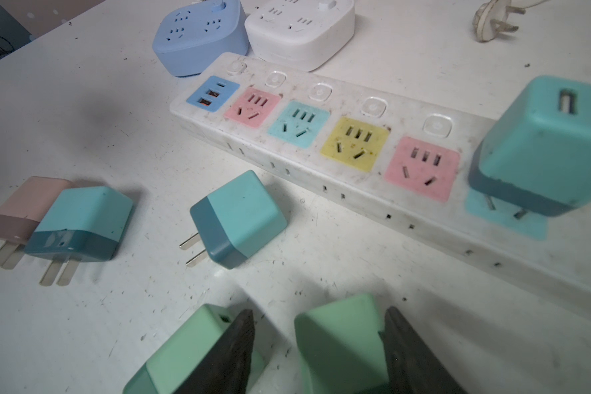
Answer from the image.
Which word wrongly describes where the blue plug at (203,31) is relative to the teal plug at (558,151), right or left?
Right.
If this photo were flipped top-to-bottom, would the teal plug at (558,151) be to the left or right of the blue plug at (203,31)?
Right.
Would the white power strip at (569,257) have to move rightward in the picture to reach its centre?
No.
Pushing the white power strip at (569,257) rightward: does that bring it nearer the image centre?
No.
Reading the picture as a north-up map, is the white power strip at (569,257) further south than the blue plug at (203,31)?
Yes.
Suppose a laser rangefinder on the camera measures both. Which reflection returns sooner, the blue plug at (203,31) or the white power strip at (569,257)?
The white power strip.
